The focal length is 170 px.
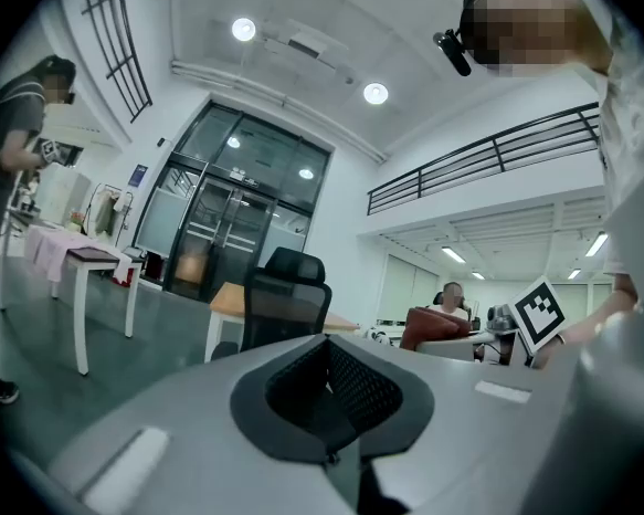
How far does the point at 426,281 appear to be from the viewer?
209.54 inches

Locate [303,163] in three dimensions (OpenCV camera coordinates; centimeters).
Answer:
(-46.7, -229.1, 374.9)

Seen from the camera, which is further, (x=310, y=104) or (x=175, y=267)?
(x=310, y=104)

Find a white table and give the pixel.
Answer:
(95, 260)

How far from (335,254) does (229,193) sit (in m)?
2.517

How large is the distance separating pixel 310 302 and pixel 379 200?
11.650 ft

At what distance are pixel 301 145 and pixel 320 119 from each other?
2.574ft

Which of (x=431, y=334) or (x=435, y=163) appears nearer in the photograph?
(x=431, y=334)

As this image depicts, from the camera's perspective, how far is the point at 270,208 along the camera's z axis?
333.3 cm

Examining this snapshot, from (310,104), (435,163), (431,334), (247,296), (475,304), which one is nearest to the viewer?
(431,334)

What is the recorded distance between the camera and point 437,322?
180 mm

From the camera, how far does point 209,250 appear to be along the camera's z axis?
109.96 inches

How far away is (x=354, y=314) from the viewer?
3715mm

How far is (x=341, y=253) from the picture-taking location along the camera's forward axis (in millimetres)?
3699

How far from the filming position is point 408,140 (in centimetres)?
333.6

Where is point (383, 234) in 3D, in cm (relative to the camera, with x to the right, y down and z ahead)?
(157.8, -58.2, 410.6)

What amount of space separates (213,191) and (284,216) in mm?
1511

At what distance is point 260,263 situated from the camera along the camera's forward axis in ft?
10.556
